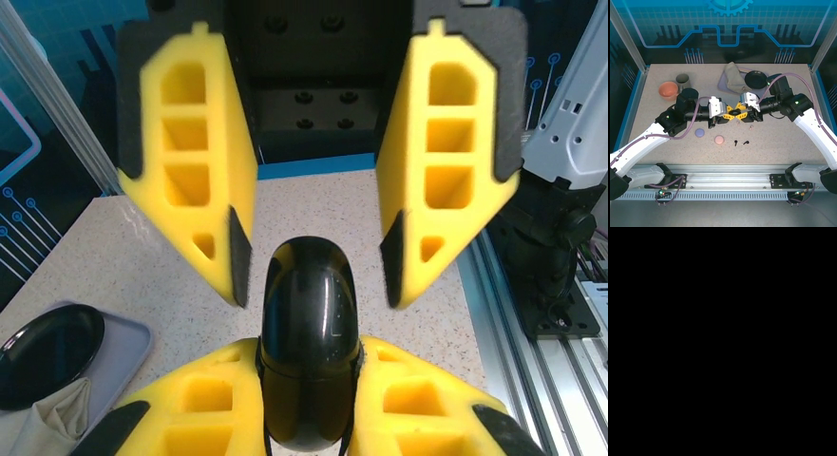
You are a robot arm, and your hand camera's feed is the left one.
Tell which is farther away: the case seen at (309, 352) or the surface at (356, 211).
The surface at (356, 211).
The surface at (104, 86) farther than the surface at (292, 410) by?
62.2 centimeters.
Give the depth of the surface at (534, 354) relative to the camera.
38.5 centimeters.
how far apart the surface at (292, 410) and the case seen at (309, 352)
1.3 centimeters.
